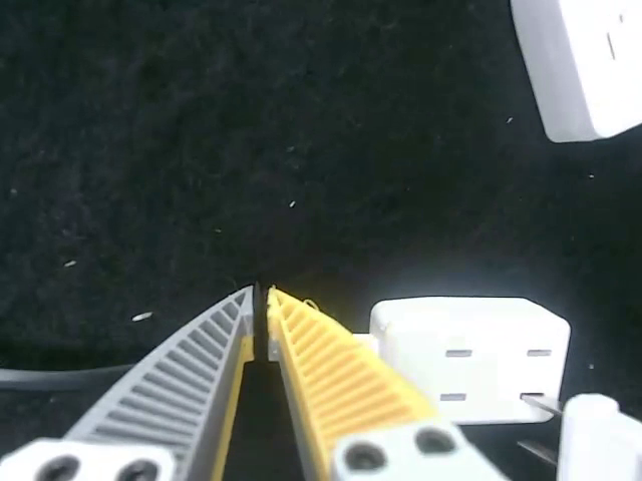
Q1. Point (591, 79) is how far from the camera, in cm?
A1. 10.4 centimeters

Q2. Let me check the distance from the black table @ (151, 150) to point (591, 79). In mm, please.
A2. 101 millimeters

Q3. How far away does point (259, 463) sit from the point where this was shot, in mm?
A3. 125 millimeters

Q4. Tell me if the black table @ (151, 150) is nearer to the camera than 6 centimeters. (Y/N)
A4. N

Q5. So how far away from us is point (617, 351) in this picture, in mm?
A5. 144 millimeters

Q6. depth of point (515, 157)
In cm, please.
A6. 12.4 centimeters

